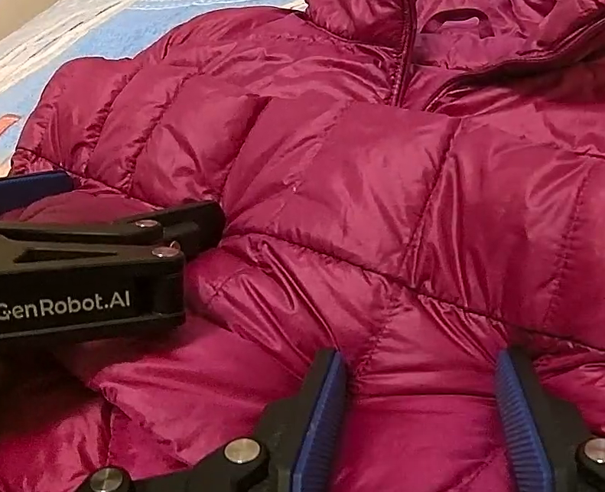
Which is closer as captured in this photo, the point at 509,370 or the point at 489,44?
the point at 509,370

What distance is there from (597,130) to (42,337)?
0.199m

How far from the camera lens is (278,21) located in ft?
0.878

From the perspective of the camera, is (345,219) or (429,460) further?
(345,219)

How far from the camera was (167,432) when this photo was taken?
11.0 centimetres

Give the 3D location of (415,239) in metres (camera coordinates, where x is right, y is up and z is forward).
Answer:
(0.032, 0.002, 0.132)

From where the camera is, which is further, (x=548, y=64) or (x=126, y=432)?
(x=548, y=64)

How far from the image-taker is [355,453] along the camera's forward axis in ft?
0.336

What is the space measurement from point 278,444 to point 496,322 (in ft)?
0.223

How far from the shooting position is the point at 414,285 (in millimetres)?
128

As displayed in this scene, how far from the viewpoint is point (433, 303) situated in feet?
0.408

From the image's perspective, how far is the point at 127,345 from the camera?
4.98 inches

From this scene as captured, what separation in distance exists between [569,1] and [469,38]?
7.5cm

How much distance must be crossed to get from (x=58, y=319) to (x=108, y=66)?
0.207 metres

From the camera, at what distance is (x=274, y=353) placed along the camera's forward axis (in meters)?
0.133

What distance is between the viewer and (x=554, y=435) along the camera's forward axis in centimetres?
7.2

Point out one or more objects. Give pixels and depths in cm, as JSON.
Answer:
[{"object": "jacket", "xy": [566, 211], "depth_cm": 11.1}]

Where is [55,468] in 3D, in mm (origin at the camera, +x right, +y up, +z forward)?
(-76, -62, 112)
